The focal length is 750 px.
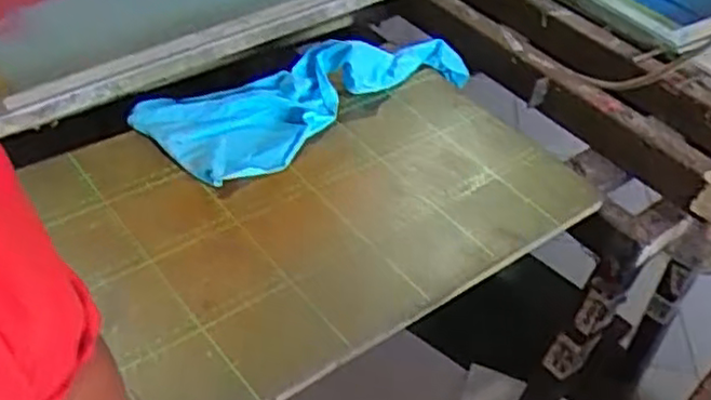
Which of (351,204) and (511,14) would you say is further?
(511,14)

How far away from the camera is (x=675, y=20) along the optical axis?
1.182m

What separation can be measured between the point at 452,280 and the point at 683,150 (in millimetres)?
359

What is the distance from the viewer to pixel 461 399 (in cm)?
137.6

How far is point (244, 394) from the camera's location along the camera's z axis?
0.650 metres

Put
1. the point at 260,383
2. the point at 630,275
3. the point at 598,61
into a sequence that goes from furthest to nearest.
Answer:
the point at 598,61
the point at 630,275
the point at 260,383

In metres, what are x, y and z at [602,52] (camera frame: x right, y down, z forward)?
(0.359, -0.215, 1.090)

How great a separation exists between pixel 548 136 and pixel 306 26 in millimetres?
373

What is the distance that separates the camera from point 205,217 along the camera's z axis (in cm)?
81.0

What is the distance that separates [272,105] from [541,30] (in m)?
0.435

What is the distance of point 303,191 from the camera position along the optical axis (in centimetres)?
84.5

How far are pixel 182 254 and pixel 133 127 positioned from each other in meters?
0.215

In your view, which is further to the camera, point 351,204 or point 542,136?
point 542,136

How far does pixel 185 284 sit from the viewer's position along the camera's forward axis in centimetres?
74.3

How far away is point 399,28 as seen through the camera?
116.8 cm

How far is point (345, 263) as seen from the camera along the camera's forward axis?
0.777 metres

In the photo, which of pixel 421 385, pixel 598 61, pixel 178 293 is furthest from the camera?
pixel 421 385

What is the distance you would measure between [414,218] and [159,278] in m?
0.282

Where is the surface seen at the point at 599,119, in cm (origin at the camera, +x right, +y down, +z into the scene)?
(32.1, -10.6, 98.6)

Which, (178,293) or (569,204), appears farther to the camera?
(569,204)

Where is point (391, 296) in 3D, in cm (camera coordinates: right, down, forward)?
(3.6, 9.7, 75.2)

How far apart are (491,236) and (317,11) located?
42.8 cm

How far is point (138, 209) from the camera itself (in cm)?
79.9
